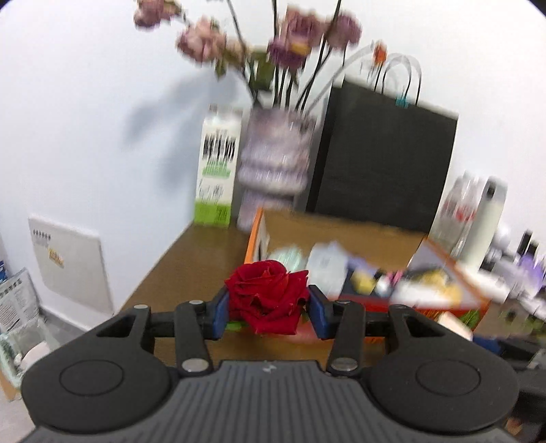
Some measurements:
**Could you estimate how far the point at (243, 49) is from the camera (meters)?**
I'd estimate 0.355 m.

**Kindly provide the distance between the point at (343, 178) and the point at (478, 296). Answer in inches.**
Looks like 12.2 in.

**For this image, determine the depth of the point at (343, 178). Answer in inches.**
Approximately 17.6 in.

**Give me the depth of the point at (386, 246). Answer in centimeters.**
The point at (386, 246) sits about 45.5 cm away.

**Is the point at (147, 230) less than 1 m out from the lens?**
yes

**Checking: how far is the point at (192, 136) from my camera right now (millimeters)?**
That's 544 mm.

